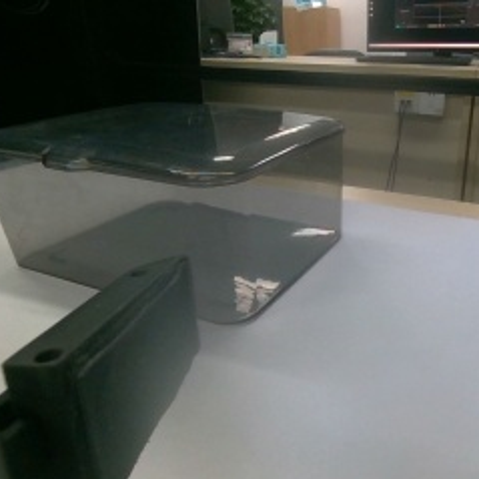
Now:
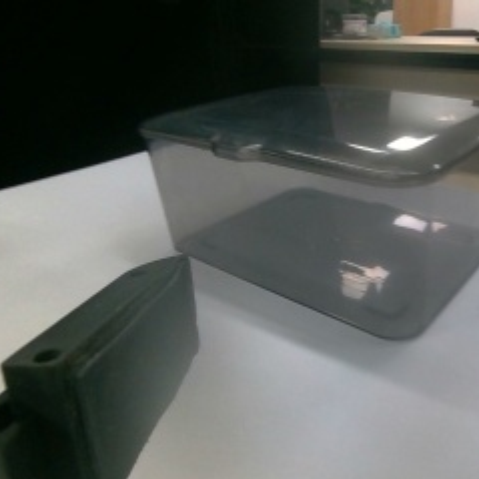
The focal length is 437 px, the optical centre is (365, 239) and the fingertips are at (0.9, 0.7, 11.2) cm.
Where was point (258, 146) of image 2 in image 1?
[88, 157]
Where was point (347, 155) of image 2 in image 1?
[169, 161]
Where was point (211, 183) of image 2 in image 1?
[54, 197]
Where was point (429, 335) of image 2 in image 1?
[264, 319]
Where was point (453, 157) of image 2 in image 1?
[267, 159]
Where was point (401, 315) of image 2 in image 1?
[236, 303]
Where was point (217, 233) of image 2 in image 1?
[68, 247]
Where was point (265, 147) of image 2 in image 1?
[95, 157]
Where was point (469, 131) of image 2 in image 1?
[291, 138]
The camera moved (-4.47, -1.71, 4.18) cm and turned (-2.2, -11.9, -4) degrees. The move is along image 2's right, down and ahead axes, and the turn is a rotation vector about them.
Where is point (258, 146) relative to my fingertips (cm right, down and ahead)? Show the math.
Match in image 1: (88, 157)
Lens distortion: small
With the camera's turn undone = (88, 157) rotated by (2.2, 11.9, 4) degrees = (206, 134)
Parallax in x = 206 − 258 = -52 px
Pixels from centre = 206 − 365 = -159 px
Depth = (focal length × move right − pixels from centre × move ahead) ÷ parallax = (437 × (-4.47) − (-159) × 4.18) ÷ (-52) = (-1953.39 − (-664.62)) ÷ (-52) = -1288.77 ÷ (-52) = 24.8 cm
Right of the camera = (x − centre x) × depth ÷ focal length = (258 − 365) × 24.8 ÷ 437 = -6.1 cm
Down from the camera = (y − centre y) × depth ÷ focal length = (146 − 239) × 24.8 ÷ 437 = -5.3 cm
Offset = (right, down, depth) − fingertips = (-6.1, -5.3, 24.8) − (0.9, 0.7, 11.2) = (-7.0, -6.0, 13.6) cm
If I closed now, would that point be between the fingertips? no
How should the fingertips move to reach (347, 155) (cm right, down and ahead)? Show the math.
Match in image 1: (169, 161)
Lens distortion: small
With the camera's turn undone = (169, 161) rotated by (2.2, 11.9, 4) degrees = (275, 140)
Parallax in x = 275 − 347 = -72 px
Pixels from centre = 275 − 365 = -90 px
Depth = (focal length × move right − pixels from centre × move ahead) ÷ parallax = (437 × (-4.47) − (-90) × 4.18) ÷ (-72) = (-1953.39 − (-376.2)) ÷ (-72) = -1577.19 ÷ (-72) = 21.9 cm
Right of the camera = (x − centre x) × depth ÷ focal length = (347 − 365) × 21.9 ÷ 437 = -0.9 cm
Down from the camera = (y − centre y) × depth ÷ focal length = (155 − 239) × 21.9 ÷ 437 = -4.2 cm
Offset = (right, down, depth) − fingertips = (-0.9, -4.2, 21.9) − (0.9, 0.7, 11.2) = (-1.8, -4.9, 10.7) cm
If I closed now, would that point be between the fingertips? no
